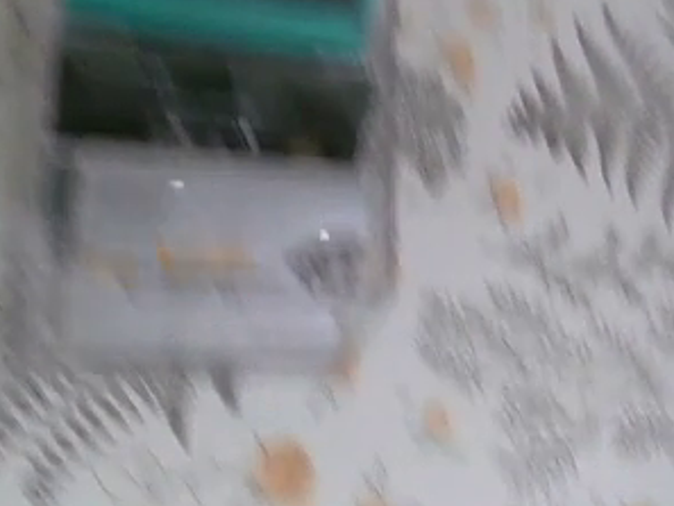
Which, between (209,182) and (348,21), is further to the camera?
(348,21)

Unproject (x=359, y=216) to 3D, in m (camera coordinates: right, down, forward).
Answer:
(0.007, -0.011, 0.263)

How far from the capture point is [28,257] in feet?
0.874

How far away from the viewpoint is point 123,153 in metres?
0.237

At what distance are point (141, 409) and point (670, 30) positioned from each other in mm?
293

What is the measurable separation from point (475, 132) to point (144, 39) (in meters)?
0.149

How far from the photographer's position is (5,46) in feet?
0.924

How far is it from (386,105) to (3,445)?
0.586ft

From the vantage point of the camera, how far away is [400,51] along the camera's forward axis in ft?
1.121

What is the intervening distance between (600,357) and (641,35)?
153 millimetres

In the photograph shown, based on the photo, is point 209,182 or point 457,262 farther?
point 457,262

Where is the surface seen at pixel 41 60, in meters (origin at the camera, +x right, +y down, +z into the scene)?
(-0.096, -0.063, 0.285)

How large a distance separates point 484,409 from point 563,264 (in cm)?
7.0

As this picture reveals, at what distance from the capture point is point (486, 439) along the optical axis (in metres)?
0.310

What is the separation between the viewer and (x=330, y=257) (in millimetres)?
262

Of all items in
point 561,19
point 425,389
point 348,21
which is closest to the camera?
point 348,21

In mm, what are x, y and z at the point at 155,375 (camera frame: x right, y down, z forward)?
(-56, 38, 271)

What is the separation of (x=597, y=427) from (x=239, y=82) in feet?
0.609

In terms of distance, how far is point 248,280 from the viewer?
25.4cm

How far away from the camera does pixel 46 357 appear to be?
261mm

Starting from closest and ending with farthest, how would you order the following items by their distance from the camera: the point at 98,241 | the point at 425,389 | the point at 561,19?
the point at 98,241 → the point at 425,389 → the point at 561,19

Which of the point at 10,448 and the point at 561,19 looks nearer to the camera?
the point at 10,448

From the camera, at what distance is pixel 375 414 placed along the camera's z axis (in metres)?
0.296
